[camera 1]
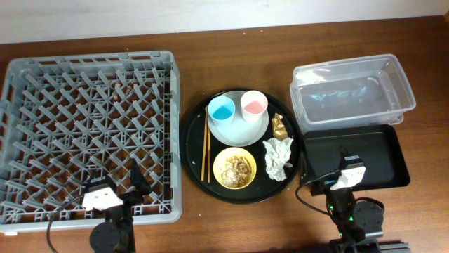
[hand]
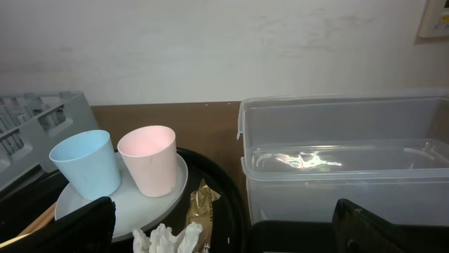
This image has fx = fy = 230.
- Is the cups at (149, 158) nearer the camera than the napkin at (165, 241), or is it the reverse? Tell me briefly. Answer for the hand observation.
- The nearer one is the napkin.
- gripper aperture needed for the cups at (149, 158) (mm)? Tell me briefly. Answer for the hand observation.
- Close to 66 mm.
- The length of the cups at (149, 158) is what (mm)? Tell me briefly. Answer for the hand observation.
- It comes to about 102 mm.
